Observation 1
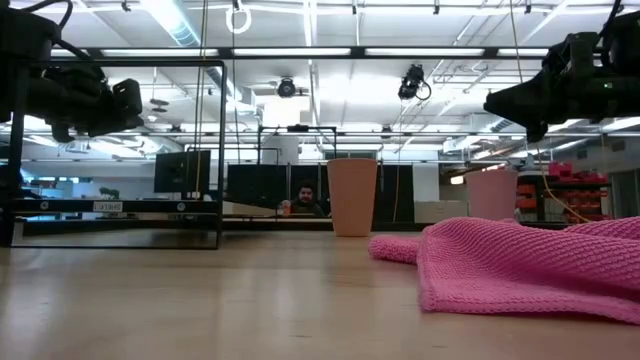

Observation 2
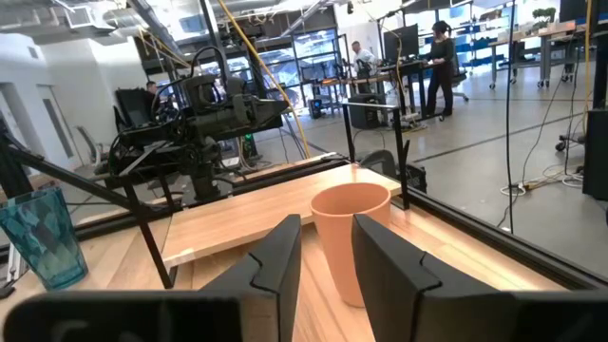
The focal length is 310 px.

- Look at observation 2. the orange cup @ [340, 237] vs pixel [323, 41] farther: pixel [323, 41]
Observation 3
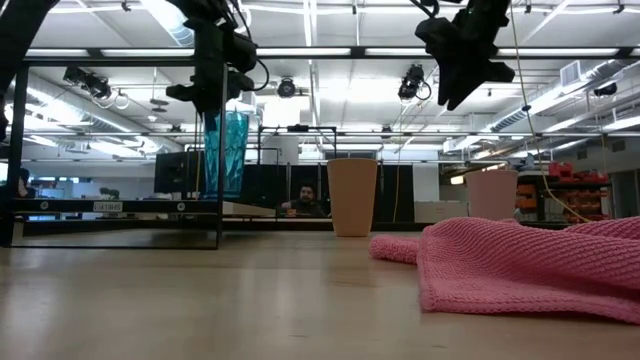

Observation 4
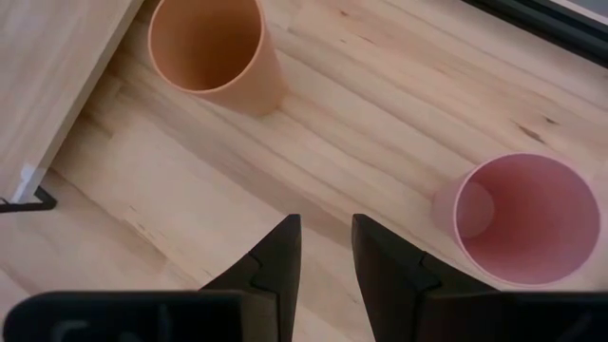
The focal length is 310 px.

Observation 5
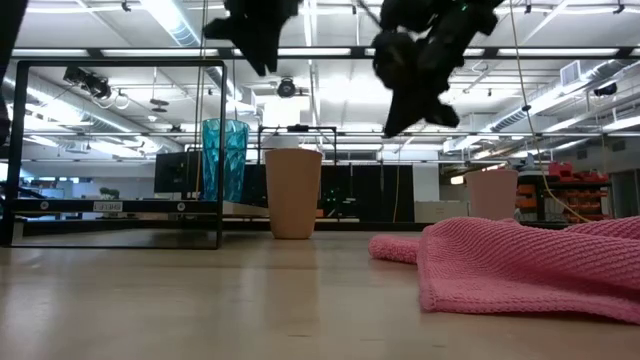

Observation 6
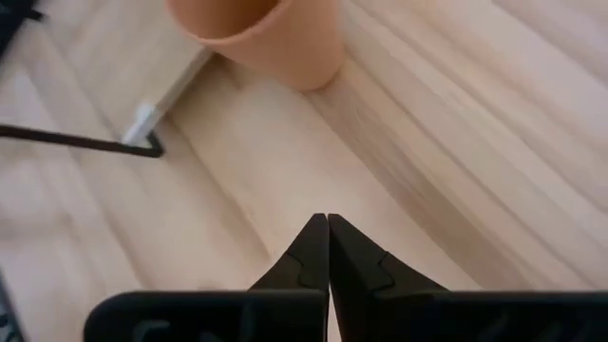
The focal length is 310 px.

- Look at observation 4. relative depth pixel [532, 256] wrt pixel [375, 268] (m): 0.13
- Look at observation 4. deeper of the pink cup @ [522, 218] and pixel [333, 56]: pixel [333, 56]
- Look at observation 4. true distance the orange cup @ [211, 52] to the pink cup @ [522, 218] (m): 0.29
